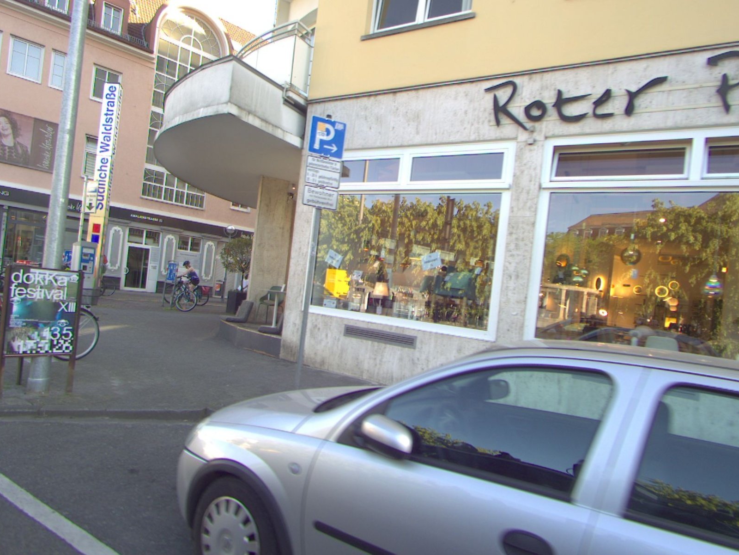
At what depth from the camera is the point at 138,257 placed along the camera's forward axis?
26550mm

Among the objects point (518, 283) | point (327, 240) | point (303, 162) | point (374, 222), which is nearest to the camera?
point (303, 162)

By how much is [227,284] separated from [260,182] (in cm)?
1565

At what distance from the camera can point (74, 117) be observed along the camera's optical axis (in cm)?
479

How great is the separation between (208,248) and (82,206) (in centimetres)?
1381

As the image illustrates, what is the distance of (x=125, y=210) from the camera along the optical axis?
21.8 meters

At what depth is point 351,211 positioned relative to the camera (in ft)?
28.7

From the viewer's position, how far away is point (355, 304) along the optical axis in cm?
904

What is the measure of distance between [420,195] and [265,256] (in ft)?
15.7

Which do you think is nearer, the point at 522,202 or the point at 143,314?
the point at 522,202

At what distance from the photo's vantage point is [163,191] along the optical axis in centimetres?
2304

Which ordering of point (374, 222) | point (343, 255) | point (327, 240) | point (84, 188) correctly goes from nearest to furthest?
point (327, 240) < point (343, 255) < point (374, 222) < point (84, 188)

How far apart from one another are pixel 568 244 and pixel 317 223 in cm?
629

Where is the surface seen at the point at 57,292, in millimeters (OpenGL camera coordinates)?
(-3223, -145, -4695)

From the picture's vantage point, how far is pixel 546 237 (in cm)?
584

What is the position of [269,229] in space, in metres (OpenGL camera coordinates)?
(-2.28, 1.05, -10.33)

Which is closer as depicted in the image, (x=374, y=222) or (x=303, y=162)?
(x=303, y=162)

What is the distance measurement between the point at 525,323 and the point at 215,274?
2187 cm

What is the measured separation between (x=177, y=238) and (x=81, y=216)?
1300 centimetres

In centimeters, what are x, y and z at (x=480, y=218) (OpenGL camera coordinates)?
(346, 176, -1435)

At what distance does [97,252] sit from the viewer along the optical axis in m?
12.9

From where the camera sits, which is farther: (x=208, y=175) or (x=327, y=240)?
(x=208, y=175)

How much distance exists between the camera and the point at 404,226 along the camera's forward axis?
57.4ft
